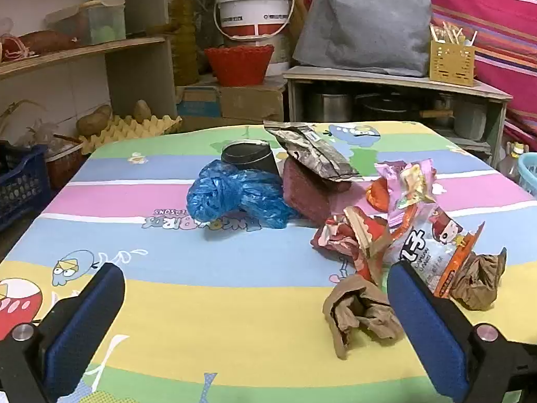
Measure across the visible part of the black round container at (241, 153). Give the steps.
Actual size ≈ 5.9 cm
Edge pixels: (223, 150), (274, 158)
Size in the image = √((274 − 223)² + (158 − 150)²) = 52 px
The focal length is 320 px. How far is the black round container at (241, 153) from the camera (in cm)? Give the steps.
Depth = focal length × actual size / size in the image = 320 × 5.9 / 52 = 36.3 cm
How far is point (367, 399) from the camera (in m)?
0.156
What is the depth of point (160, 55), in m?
0.916
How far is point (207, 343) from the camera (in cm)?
20.9
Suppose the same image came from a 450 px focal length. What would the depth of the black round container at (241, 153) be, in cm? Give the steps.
Depth = focal length × actual size / size in the image = 450 × 5.9 / 52 = 51.1 cm
